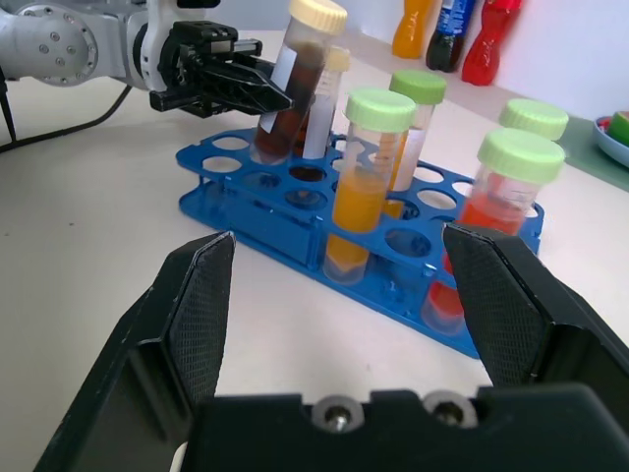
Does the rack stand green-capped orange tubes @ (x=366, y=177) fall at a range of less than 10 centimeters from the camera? No
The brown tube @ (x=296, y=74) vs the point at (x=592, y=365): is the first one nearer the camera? No
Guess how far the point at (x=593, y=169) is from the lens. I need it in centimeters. I'd say 46.1 centimeters.
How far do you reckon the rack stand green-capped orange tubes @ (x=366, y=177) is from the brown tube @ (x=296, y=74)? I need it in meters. It's about 0.085 meters.
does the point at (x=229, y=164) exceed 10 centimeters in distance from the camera Yes
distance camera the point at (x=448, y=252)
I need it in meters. That's 0.103 meters.
